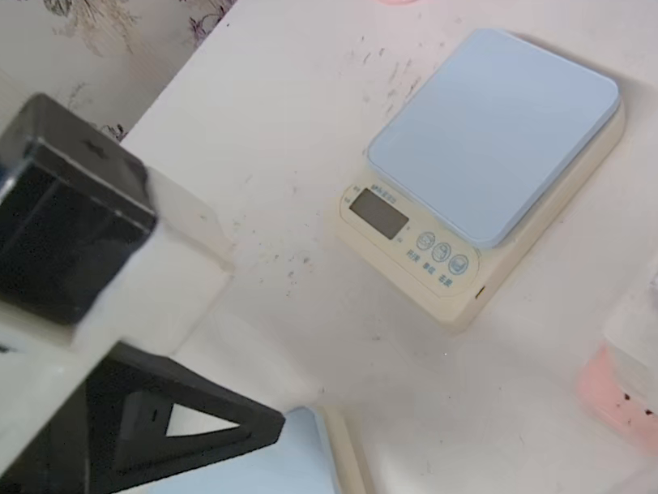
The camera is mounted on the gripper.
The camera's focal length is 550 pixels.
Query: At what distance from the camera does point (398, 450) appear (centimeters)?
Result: 30.4 centimeters.
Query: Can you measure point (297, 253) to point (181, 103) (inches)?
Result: 9.8 inches.
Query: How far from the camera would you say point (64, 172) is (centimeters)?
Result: 10.8 centimeters.
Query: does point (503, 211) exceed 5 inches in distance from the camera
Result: Yes.
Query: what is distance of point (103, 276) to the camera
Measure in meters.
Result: 0.118 meters.
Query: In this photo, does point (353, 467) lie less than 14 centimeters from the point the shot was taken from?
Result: No.
